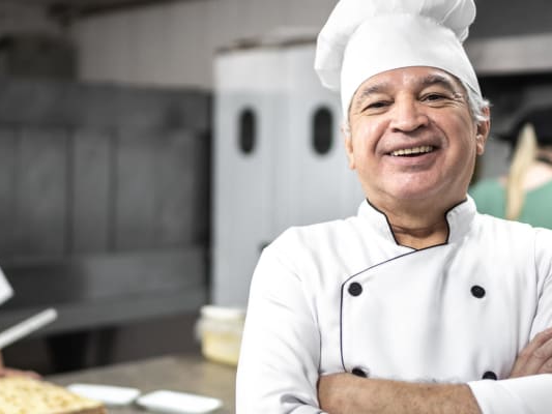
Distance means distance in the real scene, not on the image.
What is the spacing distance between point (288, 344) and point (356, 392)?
102 mm

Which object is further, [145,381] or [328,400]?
[145,381]

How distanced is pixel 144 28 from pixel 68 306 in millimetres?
1880

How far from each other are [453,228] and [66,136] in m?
2.21

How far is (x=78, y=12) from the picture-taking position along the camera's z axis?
16.1 ft

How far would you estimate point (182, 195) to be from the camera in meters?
3.59

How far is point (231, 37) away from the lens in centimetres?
415

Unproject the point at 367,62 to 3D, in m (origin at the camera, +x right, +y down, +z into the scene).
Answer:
(0.11, -0.18, 1.14)

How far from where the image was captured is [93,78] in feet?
15.9

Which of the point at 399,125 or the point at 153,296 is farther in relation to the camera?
the point at 153,296

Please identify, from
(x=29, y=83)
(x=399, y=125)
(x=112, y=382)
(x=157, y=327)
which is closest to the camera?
(x=399, y=125)

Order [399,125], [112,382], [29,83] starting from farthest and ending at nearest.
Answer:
1. [29,83]
2. [112,382]
3. [399,125]

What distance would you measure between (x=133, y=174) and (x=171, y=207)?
24 centimetres

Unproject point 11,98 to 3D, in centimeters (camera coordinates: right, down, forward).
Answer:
(-86, -35, 294)

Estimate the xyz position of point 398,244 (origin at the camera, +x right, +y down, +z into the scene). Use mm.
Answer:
(157, 49, 1183)

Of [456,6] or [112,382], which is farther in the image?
[112,382]

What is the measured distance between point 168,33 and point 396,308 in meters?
3.51

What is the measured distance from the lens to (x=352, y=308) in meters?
1.16

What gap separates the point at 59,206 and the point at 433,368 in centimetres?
222

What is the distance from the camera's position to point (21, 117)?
297 cm

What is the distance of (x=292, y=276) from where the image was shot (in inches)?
46.4

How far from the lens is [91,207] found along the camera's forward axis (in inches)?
128

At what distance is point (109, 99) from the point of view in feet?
10.7
